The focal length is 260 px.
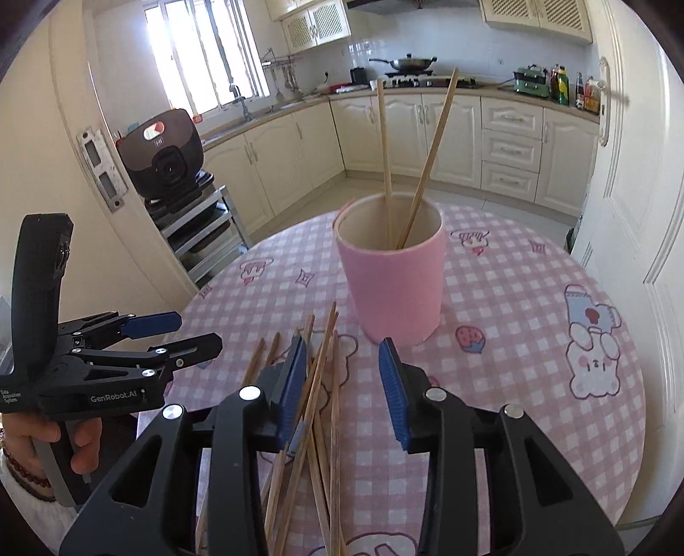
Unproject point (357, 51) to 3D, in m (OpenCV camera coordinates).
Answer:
(0.151, -2.084, 1.759)

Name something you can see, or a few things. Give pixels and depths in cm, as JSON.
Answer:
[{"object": "black appliance", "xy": [167, 158], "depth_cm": 62.0}, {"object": "pink cup", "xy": [393, 278], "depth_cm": 16.5}, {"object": "pink checked cloth", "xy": [534, 299], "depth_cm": 21.8}]

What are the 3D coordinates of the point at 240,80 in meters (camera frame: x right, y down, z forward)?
(-0.888, -1.758, 1.726)

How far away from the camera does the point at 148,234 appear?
331mm

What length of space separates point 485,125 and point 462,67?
2.249 ft

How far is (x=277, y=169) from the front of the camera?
5.533ft

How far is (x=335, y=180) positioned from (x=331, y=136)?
0.397 metres

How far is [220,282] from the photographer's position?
0.350 meters

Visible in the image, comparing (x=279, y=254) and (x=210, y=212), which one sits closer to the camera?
(x=279, y=254)

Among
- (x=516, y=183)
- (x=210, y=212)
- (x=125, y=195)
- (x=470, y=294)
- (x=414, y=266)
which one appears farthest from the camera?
(x=516, y=183)

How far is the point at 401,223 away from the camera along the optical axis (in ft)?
0.678

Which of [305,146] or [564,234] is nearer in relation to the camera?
[564,234]

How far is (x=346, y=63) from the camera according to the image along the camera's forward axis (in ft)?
6.281

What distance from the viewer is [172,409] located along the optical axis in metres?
0.060

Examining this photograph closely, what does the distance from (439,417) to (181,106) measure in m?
2.337

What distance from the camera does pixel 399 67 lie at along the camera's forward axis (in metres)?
1.449

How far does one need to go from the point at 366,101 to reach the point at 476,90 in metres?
0.820

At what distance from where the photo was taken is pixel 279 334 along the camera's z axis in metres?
0.261
